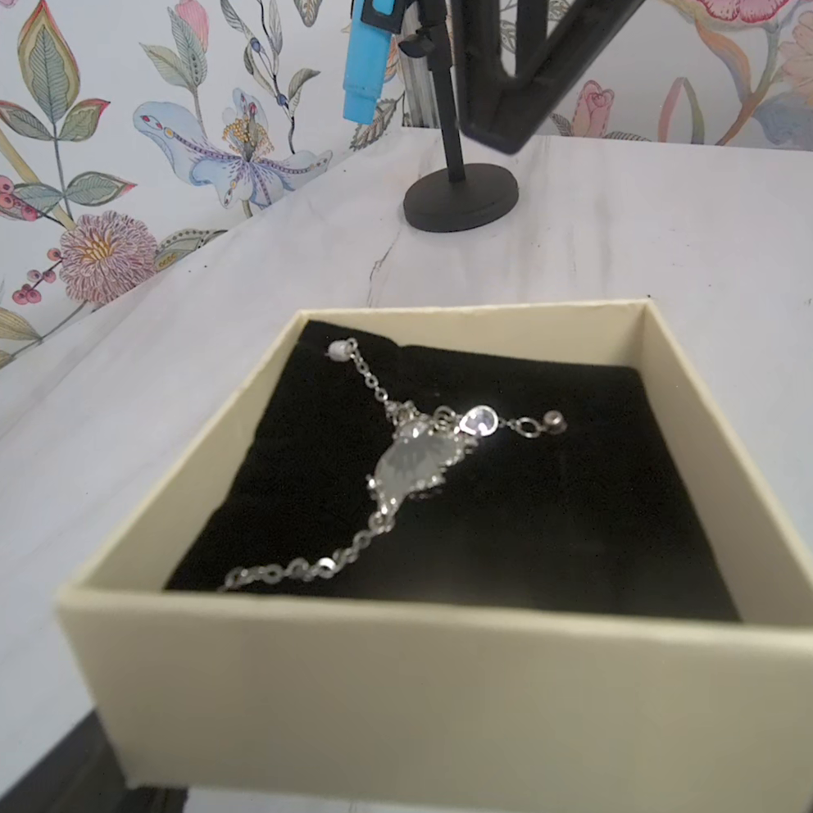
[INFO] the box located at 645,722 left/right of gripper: right
